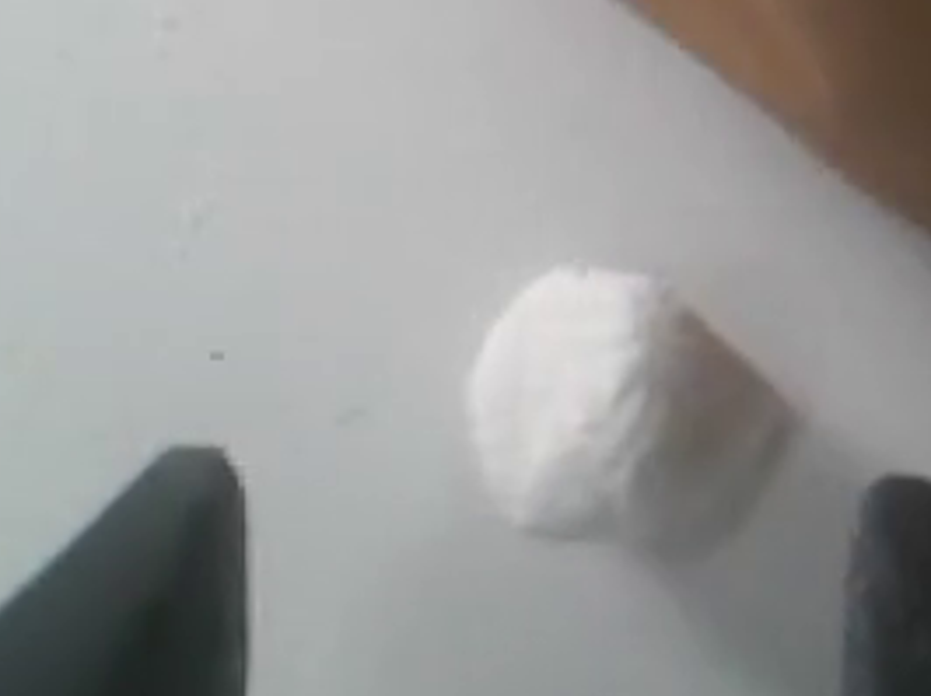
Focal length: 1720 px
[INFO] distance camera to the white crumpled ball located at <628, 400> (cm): 12.6
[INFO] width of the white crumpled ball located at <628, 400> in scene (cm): 2.6
